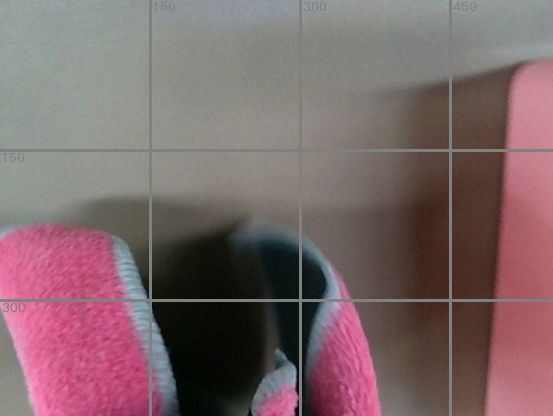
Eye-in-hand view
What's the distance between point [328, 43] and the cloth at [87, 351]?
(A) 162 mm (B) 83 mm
(A) 162 mm
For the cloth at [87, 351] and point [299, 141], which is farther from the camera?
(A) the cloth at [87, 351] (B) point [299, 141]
(B) point [299, 141]
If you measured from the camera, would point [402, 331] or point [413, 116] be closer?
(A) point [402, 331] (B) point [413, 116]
(B) point [413, 116]
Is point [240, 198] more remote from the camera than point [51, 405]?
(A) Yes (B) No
(A) Yes
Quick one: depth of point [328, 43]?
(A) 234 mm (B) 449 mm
(A) 234 mm
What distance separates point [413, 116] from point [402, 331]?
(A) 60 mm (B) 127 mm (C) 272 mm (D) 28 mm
(B) 127 mm
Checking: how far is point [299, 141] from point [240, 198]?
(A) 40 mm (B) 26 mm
(A) 40 mm
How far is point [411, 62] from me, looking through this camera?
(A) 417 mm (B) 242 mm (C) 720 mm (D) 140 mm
(B) 242 mm
